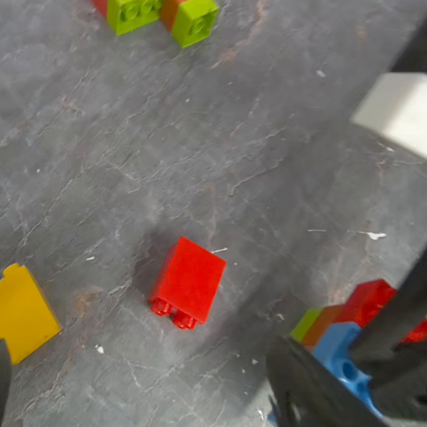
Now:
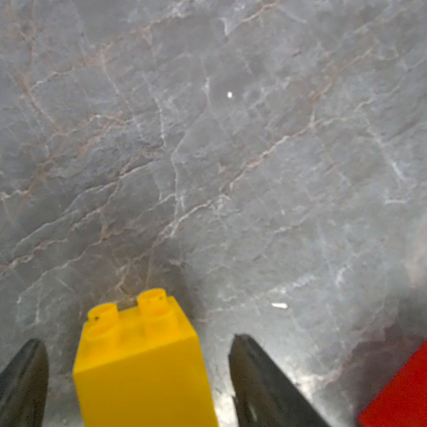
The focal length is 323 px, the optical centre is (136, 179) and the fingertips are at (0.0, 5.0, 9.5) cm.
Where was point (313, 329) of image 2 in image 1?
[111, 264]
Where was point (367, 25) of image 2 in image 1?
[96, 121]
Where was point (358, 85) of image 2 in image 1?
[99, 147]
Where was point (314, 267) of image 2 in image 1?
[102, 234]
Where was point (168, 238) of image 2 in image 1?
[23, 246]
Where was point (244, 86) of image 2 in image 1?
[44, 164]
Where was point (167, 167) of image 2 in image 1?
[14, 213]
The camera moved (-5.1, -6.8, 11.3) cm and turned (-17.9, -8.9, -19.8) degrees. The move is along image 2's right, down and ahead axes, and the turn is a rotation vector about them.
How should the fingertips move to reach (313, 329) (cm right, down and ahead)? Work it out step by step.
In image 1: (111, 264)
Lens distortion: small
Without the rotation = (111, 264) rotated by (17.9, 8.9, 19.8) degrees = (151, 158)
Shift in y = 158 − 329 = -171 px
Pixels from centre = 158 − 179 = -21 px
Depth = (focal length × move down − pixels from centre × move ahead) ÷ shift = (323 × (-6.8) − (-21) × 11.3) ÷ (-171) = (-2196.4 − (-237.3)) ÷ (-171) = -1959.1 ÷ (-171) = 11.5 cm
Right of the camera ≈ 6.3 cm
Down from the camera ≈ 5.0 cm
From the fingertips = (right, down, depth) − fingertips = (6.3, 5.0, 11.5) − (0.0, 5.0, 9.5) = (6.3, 0.0, 2.0) cm
Would the fingertips close on that exact spot? no
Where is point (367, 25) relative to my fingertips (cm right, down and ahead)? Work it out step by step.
In image 1: (96, 121)
Lens distortion: small
Without the rotation = (96, 121) rotated by (17.9, 8.9, 19.8) degrees = (187, 6)
Shift in x = 187 − 367 = -180 px
Pixels from centre = 187 − 136 = 51 px
Depth = (focal length × move right − pixels from centre × move ahead) ÷ shift = (323 × (-5.1) − 51 × 11.3) ÷ (-180) = (-1647.3 − 576.3) ÷ (-180) = -2223.6 ÷ (-180) = 12.4 cm
Right of the camera ≈ 8.9 cm
Down from the camera ≈ -5.6 cm
From the fingertips = (right, down, depth) − fingertips = (8.9, -5.6, 12.4) − (0.0, 5.0, 9.5) = (8.9, -10.6, 2.9) cm
Would the fingertips close on that exact spot? no
